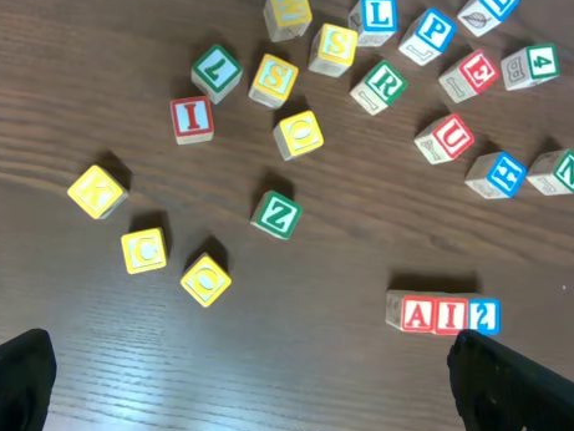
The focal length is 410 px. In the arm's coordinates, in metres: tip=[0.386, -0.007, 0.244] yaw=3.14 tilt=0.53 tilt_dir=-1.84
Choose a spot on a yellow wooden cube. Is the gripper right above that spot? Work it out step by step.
Yellow wooden cube: pixel (204, 280)
Where the gripper would land: (203, 268)
Offset right in the image ~ 0.001 m
Offset up in the image ~ -0.010 m
Image right, in the arm's axes = (cos(yaw), sin(yaw)) = (cos(3.14), sin(3.14)) = (-1.000, 0.002)
Image up, in the arm's axes = (-sin(yaw), cos(yaw)) = (-0.002, -1.000)
Move = offset right * image right + offset up * image up = 0.001 * (-1.000, 0.002) + (-0.010) * (-0.002, -1.000) = (-0.001, 0.010) m
Goal = tip + move = (0.386, -0.007) + (-0.001, 0.010) = (0.385, 0.003) m
Distance to move = sqrt((-0.001)**2 + 0.010**2) = 0.010 m
Lined up (within 0.02 m)? 0.010 < 0.02, so yes
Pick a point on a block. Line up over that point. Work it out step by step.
Block: pixel (97, 192)
Where the gripper would land: (203, 268)
Offset right in the image ~ -0.080 m
Offset up in the image ~ 0.057 m
Image right, in the arm's axes = (cos(yaw), sin(yaw)) = (cos(3.14), sin(3.14)) = (-1.000, 0.002)
Image up, in the arm's axes = (-sin(yaw), cos(yaw)) = (-0.002, -1.000)
Move = offset right * image right + offset up * image up = -0.080 * (-1.000, 0.002) + 0.057 * (-0.002, -1.000) = (0.080, -0.057) m
Goal = tip + move = (0.386, -0.007) + (0.080, -0.057) = (0.466, -0.064) m
Distance to move = sqrt(0.080**2 + (-0.057)**2) = 0.098 m
Lined up to begin with (within 0.02 m)? 0.098 >= 0.02, so no
